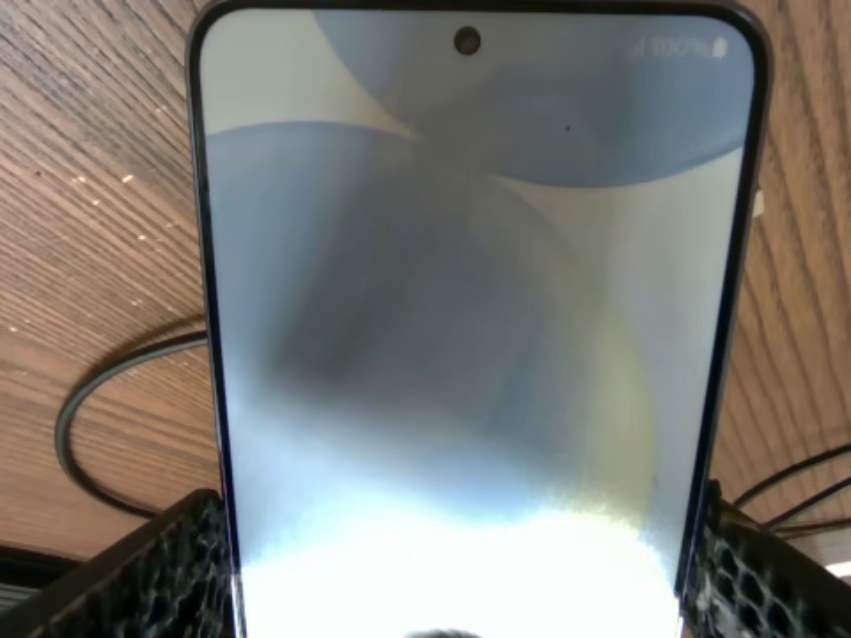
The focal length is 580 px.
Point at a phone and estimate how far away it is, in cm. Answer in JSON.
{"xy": [476, 160], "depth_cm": 6.8}
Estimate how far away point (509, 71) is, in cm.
6.3
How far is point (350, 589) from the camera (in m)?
0.094
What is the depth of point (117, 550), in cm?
7.1
